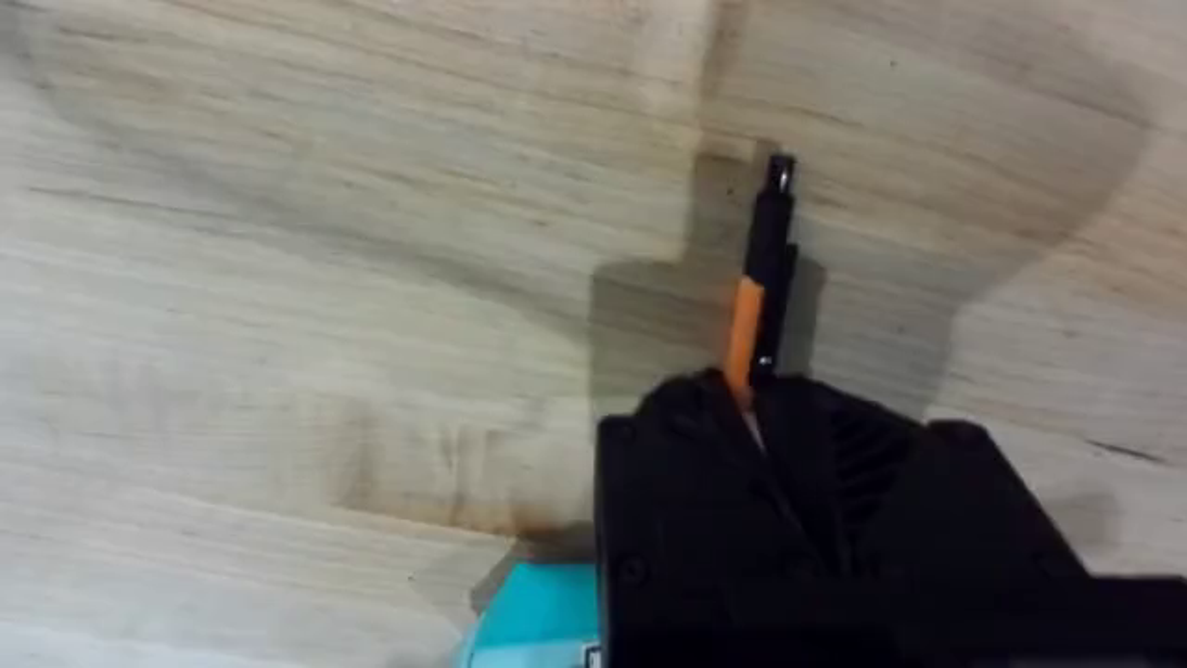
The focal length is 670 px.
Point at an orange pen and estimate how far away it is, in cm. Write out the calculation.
Pixel: (765, 284)
Opposite edges: (740, 277), (789, 286)
Apparent span = sqrt((789 - 740)**2 + (286 - 277)**2) = 50 px
Actual span ~ 1.3 cm
Distance = focal length * actual span / apparent span = 670 * 1.3 / 50 = 17.4 cm
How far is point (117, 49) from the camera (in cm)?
15.7
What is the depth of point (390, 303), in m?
0.19
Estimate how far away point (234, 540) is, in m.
0.24
